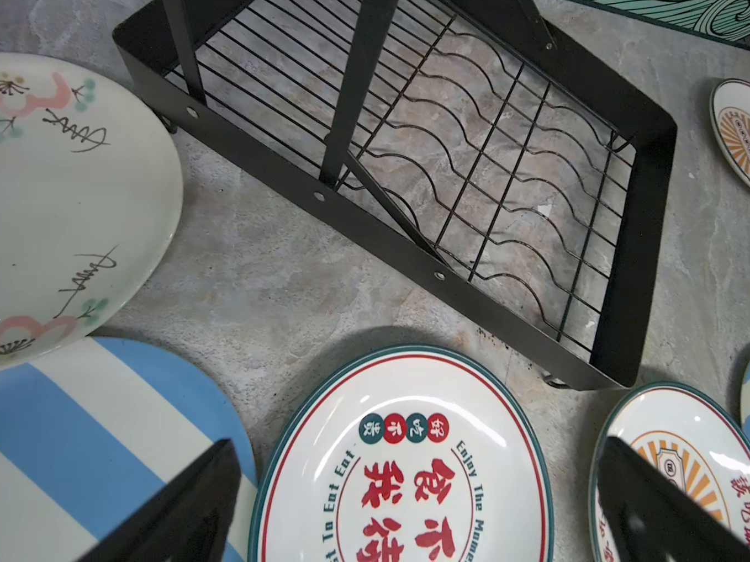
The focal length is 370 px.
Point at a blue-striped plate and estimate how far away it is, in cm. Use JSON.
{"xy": [37, 450], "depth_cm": 20.6}
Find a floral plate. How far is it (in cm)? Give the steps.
Location: (41, 179)
Endpoints: (38, 56), (38, 354)
Apparent size = 354 - 56 = 298 px
Physical size ~ 19.0 cm
Distance = focal length * physical size / apparent size = 370 * 19.0 / 298 = 23.6 cm
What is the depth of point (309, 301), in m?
0.280
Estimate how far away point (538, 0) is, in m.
0.500
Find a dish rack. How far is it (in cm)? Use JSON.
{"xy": [490, 171], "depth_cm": 35.6}
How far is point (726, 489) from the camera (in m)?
0.340
